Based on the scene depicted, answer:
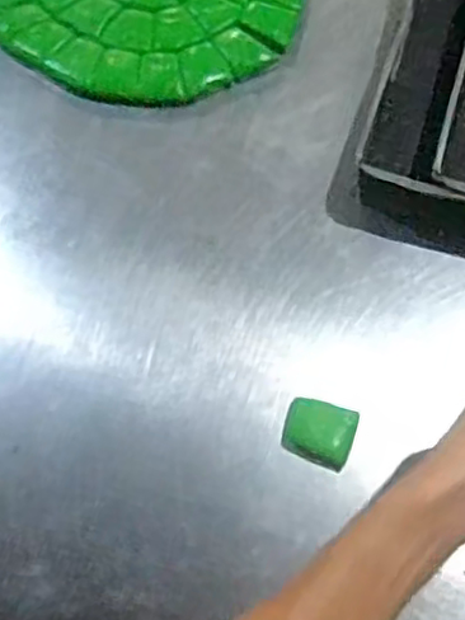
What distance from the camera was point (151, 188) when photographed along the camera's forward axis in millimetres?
711

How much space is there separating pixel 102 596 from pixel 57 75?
1.568 ft

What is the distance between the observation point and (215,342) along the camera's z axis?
0.650 metres

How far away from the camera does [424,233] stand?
666 mm

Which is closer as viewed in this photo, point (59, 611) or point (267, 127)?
point (59, 611)

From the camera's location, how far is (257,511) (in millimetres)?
597

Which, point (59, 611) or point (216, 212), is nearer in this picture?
point (59, 611)

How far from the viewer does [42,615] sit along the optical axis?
60.1 centimetres

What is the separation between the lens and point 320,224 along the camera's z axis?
26.73 inches

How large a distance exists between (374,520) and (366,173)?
311mm

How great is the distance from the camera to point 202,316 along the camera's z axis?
65.9cm

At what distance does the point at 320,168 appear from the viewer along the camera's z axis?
699 mm

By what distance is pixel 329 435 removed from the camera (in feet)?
1.971

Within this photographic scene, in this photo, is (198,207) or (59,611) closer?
(59,611)

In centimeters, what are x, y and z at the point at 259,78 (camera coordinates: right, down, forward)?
(2.8, -22.6, 74.2)

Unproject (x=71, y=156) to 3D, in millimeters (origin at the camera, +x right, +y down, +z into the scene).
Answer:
(-148, -145, 741)

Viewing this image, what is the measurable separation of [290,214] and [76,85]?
25.4 centimetres

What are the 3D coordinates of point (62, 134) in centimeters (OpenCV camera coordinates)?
(-15.8, -16.9, 75.2)

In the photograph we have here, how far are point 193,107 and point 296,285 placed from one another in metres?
0.210

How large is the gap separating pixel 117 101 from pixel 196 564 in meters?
0.431

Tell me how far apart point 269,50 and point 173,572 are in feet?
1.593
